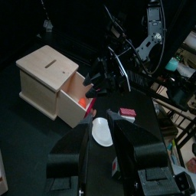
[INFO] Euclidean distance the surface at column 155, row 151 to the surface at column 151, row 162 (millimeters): 6
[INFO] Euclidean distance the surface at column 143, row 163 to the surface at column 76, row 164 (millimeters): 40
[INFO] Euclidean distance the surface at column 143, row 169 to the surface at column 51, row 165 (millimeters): 55
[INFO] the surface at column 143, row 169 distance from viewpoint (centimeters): 7.2
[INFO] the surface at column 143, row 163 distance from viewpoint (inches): 2.8
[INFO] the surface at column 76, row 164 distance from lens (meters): 0.070
